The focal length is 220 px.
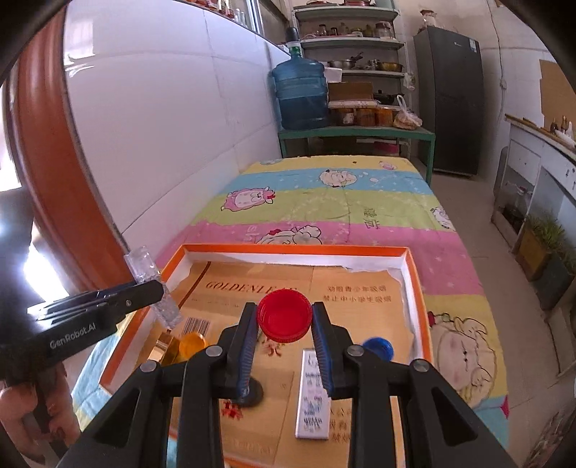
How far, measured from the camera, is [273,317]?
0.383ft

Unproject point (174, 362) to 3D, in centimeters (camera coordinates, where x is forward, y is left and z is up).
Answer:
(19.0, 11.7, -11.6)

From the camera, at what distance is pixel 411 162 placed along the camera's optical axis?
6.027 ft

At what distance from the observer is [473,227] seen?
1027 millimetres

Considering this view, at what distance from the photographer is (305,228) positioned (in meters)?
0.342

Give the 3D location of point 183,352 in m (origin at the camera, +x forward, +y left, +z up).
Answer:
(0.189, 0.103, -0.101)

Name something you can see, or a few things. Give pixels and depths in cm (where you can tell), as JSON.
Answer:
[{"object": "dark fridge", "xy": [450, 97]}, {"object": "blue water jug", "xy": [301, 94]}, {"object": "white patterned box", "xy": [312, 396], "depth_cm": 14.4}, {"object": "gold box", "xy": [166, 348], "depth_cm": 18.5}, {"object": "cartoon-print cloth", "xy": [342, 202], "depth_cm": 38.9}, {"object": "red bottle cap", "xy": [284, 319], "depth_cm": 11.5}]

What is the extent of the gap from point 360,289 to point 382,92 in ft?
7.697

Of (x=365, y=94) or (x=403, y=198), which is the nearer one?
(x=403, y=198)

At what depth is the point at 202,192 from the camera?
1.601 feet

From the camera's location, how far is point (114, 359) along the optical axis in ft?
0.543

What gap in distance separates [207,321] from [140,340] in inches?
3.70

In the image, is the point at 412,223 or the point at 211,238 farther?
the point at 211,238

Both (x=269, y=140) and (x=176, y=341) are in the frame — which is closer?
(x=176, y=341)

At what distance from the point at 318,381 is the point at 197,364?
119mm

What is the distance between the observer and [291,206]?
0.402m

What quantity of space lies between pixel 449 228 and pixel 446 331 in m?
0.198

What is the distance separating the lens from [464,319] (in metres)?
0.174
